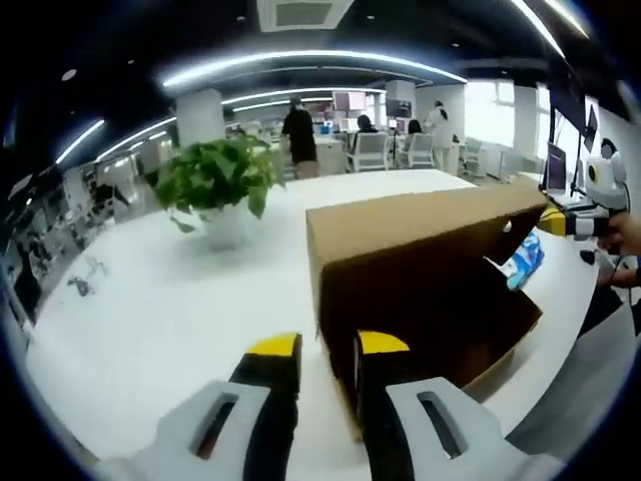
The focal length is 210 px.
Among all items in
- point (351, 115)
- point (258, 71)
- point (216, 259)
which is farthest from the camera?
point (258, 71)

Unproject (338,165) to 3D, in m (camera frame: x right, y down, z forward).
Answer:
(0.144, -1.089, 3.020)

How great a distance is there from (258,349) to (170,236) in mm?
773

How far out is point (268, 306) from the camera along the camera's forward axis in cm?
35.9

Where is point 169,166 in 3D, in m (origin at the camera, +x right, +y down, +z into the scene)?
(-0.378, -0.172, 0.378)

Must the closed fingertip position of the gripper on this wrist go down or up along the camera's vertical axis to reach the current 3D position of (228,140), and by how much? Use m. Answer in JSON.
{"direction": "up", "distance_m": 0.265}

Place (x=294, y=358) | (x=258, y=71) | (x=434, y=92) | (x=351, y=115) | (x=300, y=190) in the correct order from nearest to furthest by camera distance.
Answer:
(x=294, y=358)
(x=300, y=190)
(x=351, y=115)
(x=258, y=71)
(x=434, y=92)

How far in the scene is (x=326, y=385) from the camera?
0.231 metres

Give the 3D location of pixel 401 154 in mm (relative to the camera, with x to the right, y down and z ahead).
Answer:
(1270, -1469, 3337)

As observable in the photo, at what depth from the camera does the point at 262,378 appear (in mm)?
69

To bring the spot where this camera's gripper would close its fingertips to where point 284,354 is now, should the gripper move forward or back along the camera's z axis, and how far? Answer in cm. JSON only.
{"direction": "back", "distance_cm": 3.7}

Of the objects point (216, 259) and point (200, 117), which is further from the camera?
point (200, 117)

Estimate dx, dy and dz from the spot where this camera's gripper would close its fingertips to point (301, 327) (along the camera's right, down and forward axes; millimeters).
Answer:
(-40, 91, 194)

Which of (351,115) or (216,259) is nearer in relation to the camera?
(216,259)

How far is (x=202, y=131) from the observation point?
406.5 cm

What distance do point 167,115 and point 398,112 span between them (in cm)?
560.5

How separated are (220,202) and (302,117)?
2476 mm

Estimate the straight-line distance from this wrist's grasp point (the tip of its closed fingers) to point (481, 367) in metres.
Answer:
0.277

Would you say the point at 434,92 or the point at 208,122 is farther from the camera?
the point at 434,92

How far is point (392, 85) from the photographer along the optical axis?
189.35 inches

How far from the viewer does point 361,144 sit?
253.4cm

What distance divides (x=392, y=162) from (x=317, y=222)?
362.4 cm

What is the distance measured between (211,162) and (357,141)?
8.107 feet

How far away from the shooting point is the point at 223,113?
4.637 m

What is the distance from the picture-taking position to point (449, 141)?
10.146 ft

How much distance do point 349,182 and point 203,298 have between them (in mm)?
801

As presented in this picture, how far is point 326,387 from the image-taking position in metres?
0.228
